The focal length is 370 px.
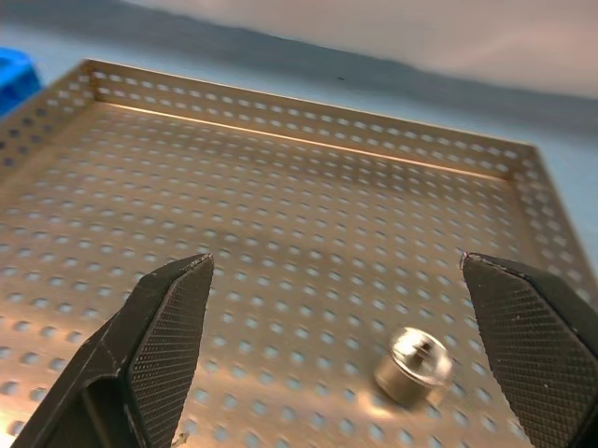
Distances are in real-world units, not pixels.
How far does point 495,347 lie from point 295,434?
13.6 cm

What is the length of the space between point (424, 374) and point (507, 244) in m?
0.163

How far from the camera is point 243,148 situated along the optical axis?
34.1 cm

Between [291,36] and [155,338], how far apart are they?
0.502m

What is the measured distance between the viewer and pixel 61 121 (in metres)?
0.315

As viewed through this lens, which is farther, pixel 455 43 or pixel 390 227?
pixel 455 43

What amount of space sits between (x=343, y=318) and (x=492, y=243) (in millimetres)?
152

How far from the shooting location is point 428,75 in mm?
487

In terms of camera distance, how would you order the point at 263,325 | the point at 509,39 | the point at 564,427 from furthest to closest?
the point at 509,39, the point at 263,325, the point at 564,427

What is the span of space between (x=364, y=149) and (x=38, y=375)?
30.1 cm

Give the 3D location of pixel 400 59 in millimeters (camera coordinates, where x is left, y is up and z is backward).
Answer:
(-140, 218, -482)

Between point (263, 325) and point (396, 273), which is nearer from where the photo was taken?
point (263, 325)

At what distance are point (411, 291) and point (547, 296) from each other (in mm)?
192

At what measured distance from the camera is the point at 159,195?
291mm

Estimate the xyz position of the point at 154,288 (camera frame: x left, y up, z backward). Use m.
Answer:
(0.029, -0.014, -0.077)

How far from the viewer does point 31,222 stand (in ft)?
0.842

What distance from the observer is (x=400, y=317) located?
24.2cm

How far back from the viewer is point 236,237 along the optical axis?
27.1 cm

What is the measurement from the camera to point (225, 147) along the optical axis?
0.339 m

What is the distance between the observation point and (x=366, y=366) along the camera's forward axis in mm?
216

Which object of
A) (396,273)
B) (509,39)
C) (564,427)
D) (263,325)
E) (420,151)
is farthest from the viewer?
(509,39)

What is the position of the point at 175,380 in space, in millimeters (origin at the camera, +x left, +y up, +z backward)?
(25, -33, -76)

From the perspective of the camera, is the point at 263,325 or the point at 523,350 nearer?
the point at 523,350
